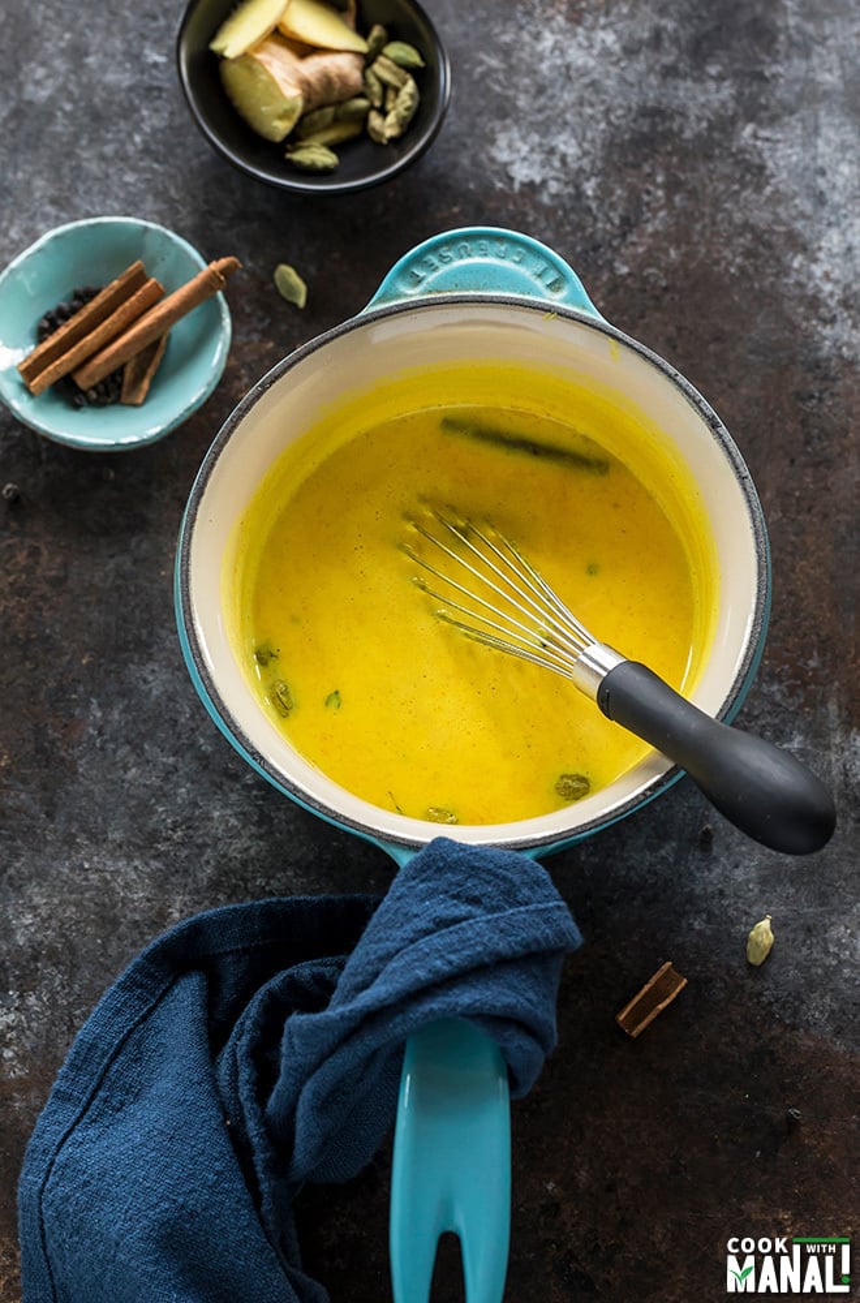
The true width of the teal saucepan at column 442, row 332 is 20.5 cm.
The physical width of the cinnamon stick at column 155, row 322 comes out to 1.0 cm.
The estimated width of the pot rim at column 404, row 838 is 19.8 cm.
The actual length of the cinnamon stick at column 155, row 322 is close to 7.7 cm.
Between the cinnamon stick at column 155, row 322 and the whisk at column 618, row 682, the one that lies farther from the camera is the cinnamon stick.
